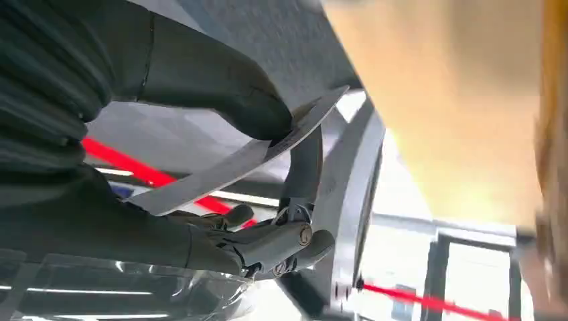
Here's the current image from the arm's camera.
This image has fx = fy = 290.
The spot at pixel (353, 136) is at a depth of 1.3 metres.
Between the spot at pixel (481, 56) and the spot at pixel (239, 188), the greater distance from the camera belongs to the spot at pixel (239, 188).
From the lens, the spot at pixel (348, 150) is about 1.2 metres away.
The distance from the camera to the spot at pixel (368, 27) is 0.2 metres.
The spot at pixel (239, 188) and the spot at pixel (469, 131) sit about 2.9 metres from each other.
